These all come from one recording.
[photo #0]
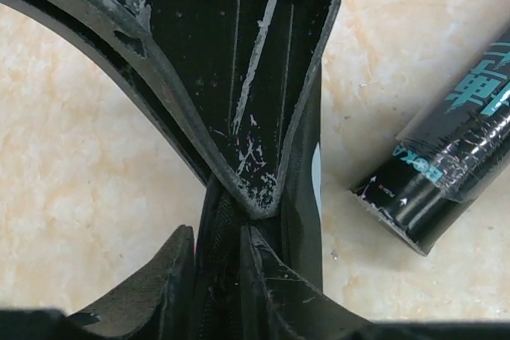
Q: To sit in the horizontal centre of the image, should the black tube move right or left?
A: Left
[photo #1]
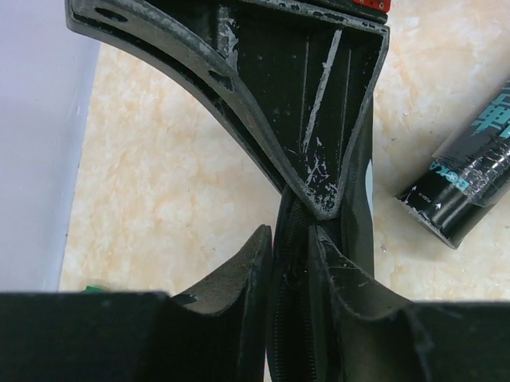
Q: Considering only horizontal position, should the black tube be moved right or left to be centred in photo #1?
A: Left
